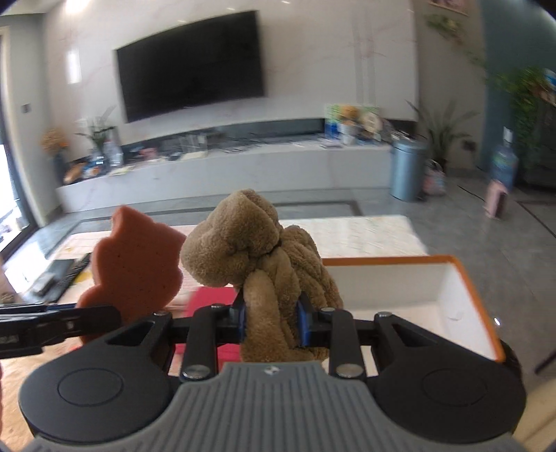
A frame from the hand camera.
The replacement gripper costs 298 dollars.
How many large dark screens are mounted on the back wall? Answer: There is one large dark screen on the back wall.
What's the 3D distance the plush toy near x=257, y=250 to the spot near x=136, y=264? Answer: approx. 0.11m
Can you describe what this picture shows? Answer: A black gripper is near a fuzzy brown object above a table with a white box, a reddish-brown soft-looking item and a red item, in a bright room with a long white counter and plants.
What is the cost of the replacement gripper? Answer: The replacement gripper costs 298 dollars.
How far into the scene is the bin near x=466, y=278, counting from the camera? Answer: approx. 0.33m
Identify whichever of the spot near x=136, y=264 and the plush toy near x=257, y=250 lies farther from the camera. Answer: the spot near x=136, y=264
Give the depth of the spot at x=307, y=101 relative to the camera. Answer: approx. 1.72m
